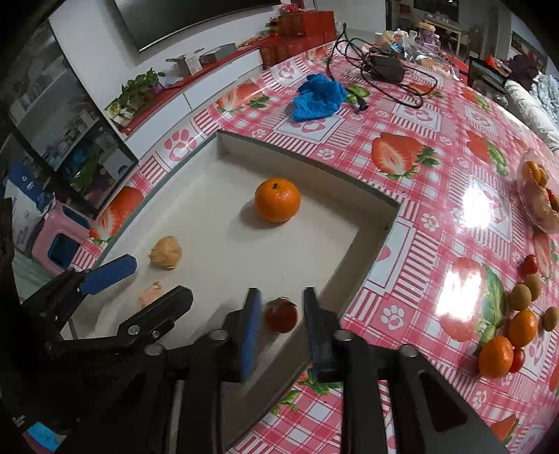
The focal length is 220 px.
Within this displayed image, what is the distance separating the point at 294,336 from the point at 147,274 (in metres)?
0.151

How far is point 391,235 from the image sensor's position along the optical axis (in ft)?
0.536

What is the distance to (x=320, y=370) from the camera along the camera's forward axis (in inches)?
2.42

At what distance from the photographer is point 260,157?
204 millimetres

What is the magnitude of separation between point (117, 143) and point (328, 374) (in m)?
1.523

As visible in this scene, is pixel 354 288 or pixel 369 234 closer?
pixel 354 288

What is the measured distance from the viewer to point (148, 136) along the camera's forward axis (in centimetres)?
112.4

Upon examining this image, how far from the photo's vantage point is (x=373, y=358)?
0.201 ft

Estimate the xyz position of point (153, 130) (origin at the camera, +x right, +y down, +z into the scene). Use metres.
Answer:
(-0.864, -0.732, 1.132)

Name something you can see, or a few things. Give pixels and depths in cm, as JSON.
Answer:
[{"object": "crumpled blue plastic glove", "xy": [320, 96], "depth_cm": 25.8}, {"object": "desk", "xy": [437, 168], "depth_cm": 18.5}]

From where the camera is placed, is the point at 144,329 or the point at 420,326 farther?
the point at 420,326

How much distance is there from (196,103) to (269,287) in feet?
5.513

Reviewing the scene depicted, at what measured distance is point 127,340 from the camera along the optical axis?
7.0 cm

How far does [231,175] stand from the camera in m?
0.219

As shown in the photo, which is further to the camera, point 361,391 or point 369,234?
point 369,234

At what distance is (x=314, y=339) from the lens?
7.5cm

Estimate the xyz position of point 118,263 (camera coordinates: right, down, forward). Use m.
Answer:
(-0.138, 0.021, 0.144)

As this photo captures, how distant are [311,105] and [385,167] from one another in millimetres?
137
